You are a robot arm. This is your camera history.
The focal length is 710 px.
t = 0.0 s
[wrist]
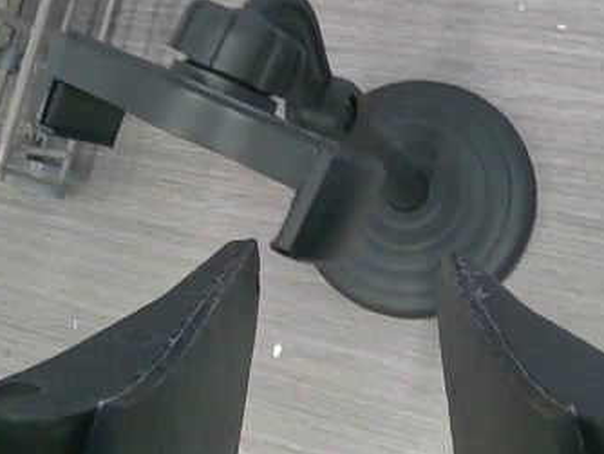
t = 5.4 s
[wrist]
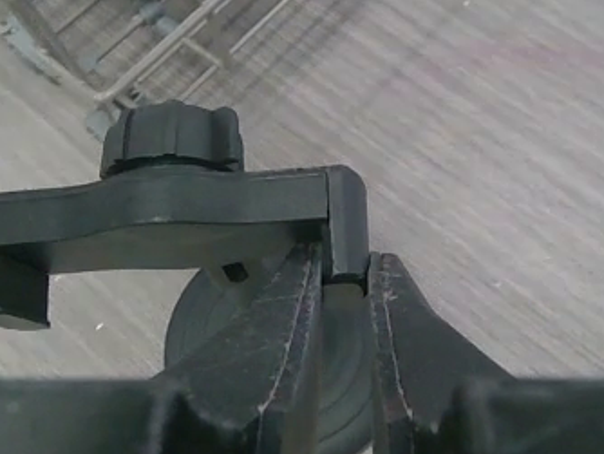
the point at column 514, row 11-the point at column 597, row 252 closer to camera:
point at column 597, row 252
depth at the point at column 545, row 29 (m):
0.381
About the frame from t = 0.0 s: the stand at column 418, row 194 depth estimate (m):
0.310
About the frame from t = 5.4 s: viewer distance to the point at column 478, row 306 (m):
0.330
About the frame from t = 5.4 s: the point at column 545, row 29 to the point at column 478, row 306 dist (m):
0.165
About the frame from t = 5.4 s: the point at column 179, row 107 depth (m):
0.147
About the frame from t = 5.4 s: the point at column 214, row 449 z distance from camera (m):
0.046
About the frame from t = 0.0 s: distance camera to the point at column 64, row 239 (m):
0.394
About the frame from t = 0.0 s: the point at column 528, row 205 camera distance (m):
0.305
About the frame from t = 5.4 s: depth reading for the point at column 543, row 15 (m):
0.385
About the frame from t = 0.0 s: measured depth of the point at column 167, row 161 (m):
0.380
